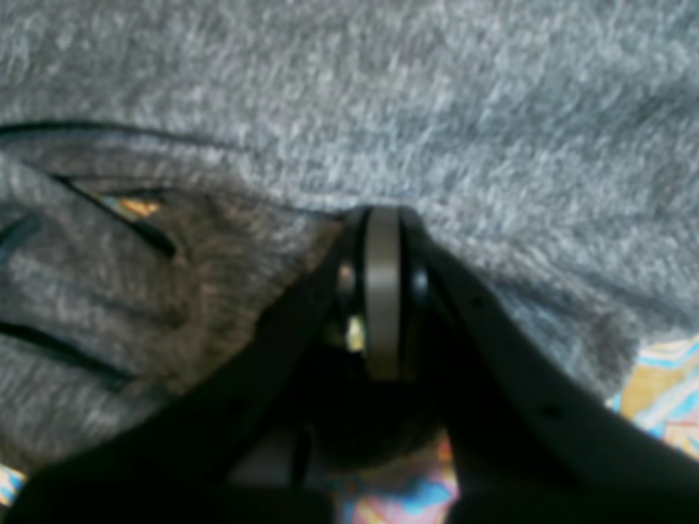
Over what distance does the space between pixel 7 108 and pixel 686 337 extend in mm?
194

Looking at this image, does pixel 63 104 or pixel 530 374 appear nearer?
pixel 530 374

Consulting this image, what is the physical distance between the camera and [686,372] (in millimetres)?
107

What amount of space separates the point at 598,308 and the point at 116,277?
0.133m

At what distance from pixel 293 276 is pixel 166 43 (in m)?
0.069

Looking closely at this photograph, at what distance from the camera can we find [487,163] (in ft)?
0.344

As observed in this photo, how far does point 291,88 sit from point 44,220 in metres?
0.076

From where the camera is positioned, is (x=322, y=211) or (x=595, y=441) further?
(x=322, y=211)

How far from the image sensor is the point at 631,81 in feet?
0.310

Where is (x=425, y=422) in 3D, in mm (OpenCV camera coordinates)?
(20, 41, 101)

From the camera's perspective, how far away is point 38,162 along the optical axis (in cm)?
11.3

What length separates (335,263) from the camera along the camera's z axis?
3.33 inches

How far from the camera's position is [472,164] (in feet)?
0.344

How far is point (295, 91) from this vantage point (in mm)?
101

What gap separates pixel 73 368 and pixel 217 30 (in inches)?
4.02

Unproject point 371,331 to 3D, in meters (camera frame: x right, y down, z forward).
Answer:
(0.005, 0.015, 0.087)

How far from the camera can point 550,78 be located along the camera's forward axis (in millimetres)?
95

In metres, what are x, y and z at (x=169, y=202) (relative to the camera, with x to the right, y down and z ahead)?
(-0.048, -0.016, 0.113)

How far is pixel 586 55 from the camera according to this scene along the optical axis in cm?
9.4

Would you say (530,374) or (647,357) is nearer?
(530,374)

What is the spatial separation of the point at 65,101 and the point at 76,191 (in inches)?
0.89
